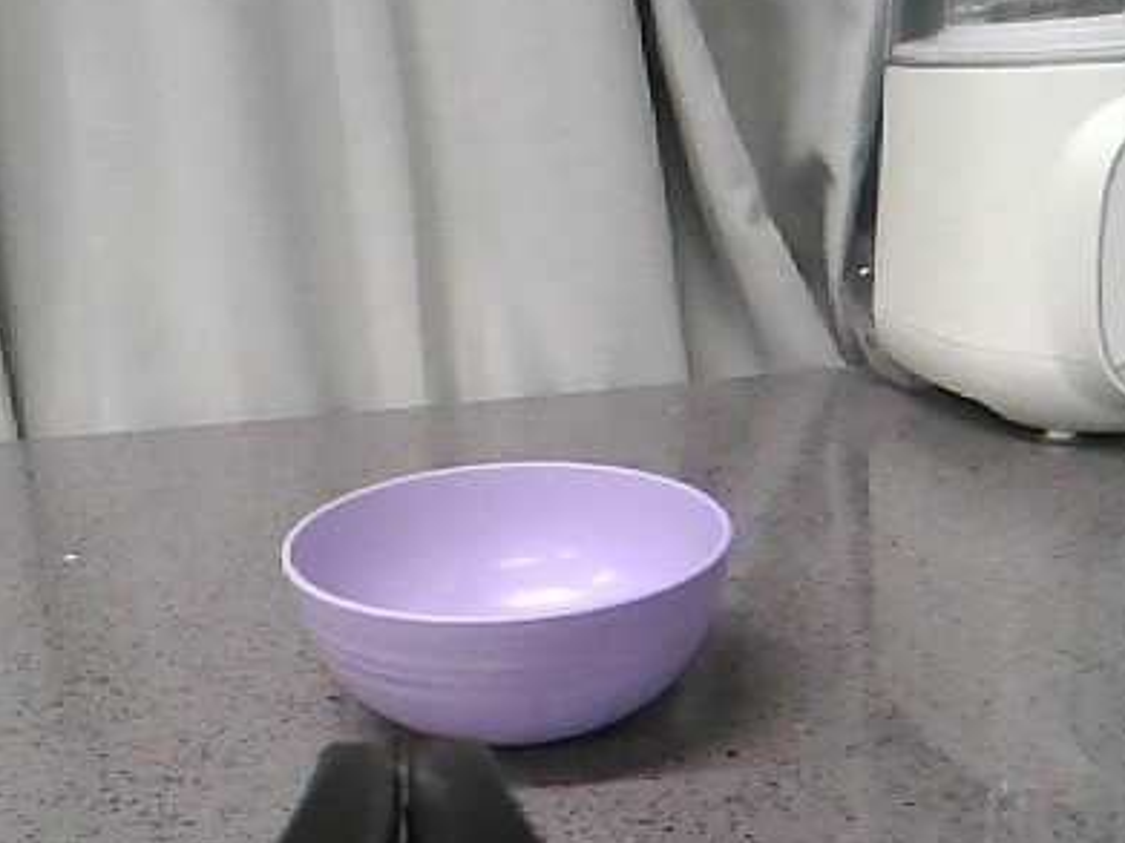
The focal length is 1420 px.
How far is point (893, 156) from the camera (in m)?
0.70
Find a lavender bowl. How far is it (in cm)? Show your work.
Pixel: (496, 637)
Endpoints: (300, 615), (716, 593)
Size in pixels = sqrt((716 - 300)**2 + (615 - 593)**2) = 417 px
True size ~ 11.5 cm
Depth = focal length * true size / size in pixels = 1420 * 11.5 / 417 = 39.2 cm
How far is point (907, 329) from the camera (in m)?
0.70
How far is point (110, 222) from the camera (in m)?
0.78
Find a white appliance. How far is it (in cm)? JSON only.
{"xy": [1103, 205], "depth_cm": 56.8}
